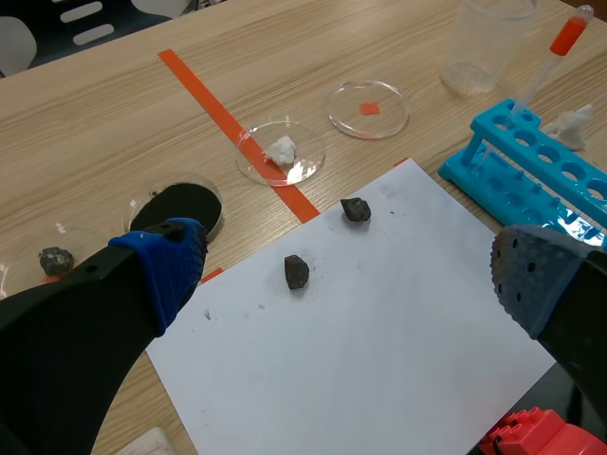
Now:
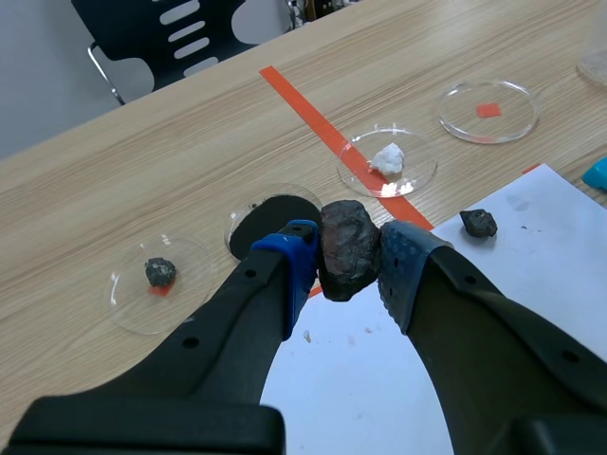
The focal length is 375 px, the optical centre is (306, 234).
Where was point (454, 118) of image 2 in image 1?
[341, 113]
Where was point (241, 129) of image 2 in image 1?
[139, 114]
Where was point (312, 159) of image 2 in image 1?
[211, 148]
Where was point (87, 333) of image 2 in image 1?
out of view
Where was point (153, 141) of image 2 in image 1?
[40, 123]
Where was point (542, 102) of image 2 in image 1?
[413, 104]
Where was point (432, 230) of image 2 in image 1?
[317, 216]
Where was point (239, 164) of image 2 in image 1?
[138, 151]
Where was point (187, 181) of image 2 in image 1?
[82, 167]
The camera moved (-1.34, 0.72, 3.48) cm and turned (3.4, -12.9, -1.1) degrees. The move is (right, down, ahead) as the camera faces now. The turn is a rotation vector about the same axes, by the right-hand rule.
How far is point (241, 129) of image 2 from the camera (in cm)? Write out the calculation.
In image 1: (139, 114)
Lens distortion: small
Corrected for the turn = (139, 114) rotated by (-3.4, 12.9, 1.1) degrees = (236, 143)
Shift in y = 143 - 129 = 14 px
Pixels from centre = 143 - 234 = -91 px
Depth = (focal length × move down - pixels from centre × move ahead) / shift = (375 × 0.72 - (-91) × 3.48) / 14 = (270 - (-316.68)) / 14 = 586.68 / 14 = 41.9 cm
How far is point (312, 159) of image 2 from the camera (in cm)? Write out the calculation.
In image 1: (211, 148)
Lens distortion: small
Corrected for the turn = (211, 148) rotated by (-3.4, 12.9, 1.1) degrees = (299, 172)
Shift in x = 299 - 312 = -13 px
Pixels from centre = 299 - 306 = -7 px
Depth = (focal length × move right - pixels from centre × move ahead) / shift = (375 × (-1.34) - (-7) × 3.48) / (-13) = (-502.5 - (-24.36)) / (-13) = -478.14 / (-13) = 36.8 cm
